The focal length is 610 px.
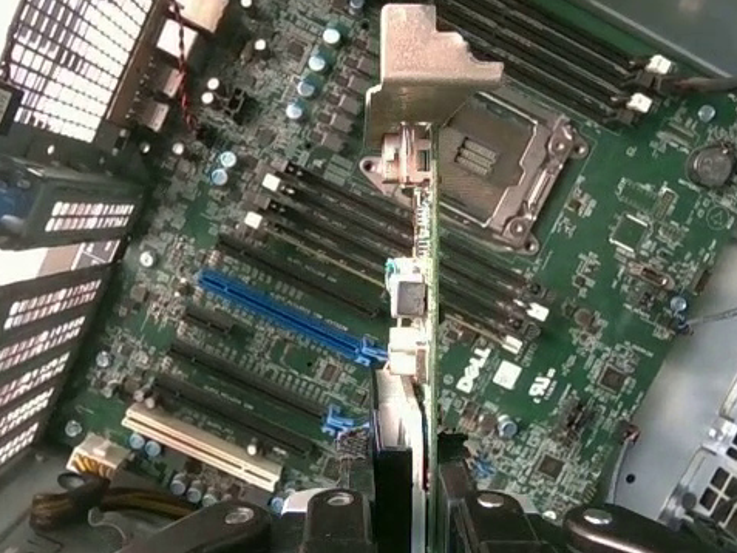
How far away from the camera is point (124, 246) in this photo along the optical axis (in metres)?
0.312

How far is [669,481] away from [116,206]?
33.7 centimetres

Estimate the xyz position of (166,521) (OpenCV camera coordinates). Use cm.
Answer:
(-10.6, 12.8, 31.5)

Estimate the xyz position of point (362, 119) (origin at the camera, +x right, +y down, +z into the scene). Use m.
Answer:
(-0.003, -0.080, 0.310)

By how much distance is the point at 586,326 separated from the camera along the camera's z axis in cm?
32.5

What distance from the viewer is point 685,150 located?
0.317 m

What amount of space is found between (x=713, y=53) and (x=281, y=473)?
30.5 cm

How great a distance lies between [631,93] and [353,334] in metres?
0.186

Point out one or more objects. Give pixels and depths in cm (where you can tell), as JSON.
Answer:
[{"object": "graphics card", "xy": [419, 289]}, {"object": "motherboard", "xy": [617, 226], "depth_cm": 32.0}]

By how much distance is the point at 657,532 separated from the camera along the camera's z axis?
0.325 feet

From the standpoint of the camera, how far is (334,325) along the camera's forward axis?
0.319 m

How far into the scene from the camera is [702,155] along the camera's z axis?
1.026 ft

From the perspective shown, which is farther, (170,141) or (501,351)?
(501,351)

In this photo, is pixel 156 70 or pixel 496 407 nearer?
pixel 156 70

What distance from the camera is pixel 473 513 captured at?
0.105 m

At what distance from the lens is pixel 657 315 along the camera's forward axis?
0.326 meters
